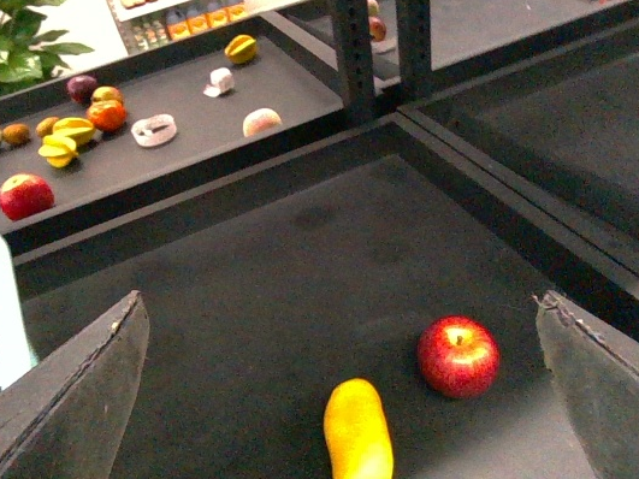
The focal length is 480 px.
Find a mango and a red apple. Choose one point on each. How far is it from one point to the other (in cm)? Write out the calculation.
Mango: pixel (356, 431), depth ≈ 44.7 cm
Red apple: pixel (459, 356), depth ≈ 46.8 cm
Gap across the image ≈ 12.1 cm
Depth gap = 46.8 - 44.7 = 2.1 cm
Straight-line distance = √(gap across the image² + depth gap²) = √(12.1² + 2.1²) = 12.3 cm
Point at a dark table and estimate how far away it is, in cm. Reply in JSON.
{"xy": [266, 261], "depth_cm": 71.9}
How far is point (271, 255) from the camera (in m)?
0.726
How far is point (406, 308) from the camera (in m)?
0.605
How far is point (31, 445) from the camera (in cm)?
6.5
